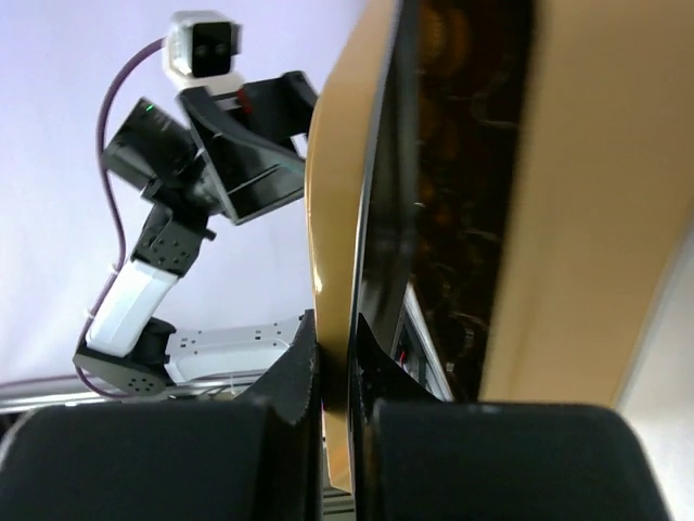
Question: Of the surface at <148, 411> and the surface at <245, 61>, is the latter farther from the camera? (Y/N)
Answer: Y

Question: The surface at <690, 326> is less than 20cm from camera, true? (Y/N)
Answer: Y

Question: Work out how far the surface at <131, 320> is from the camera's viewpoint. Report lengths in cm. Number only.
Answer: 50.2

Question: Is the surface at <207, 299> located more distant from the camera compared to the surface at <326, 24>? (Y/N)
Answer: Y

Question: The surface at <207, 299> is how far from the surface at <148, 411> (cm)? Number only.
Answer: 93.1

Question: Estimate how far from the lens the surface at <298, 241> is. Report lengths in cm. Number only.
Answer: 89.5

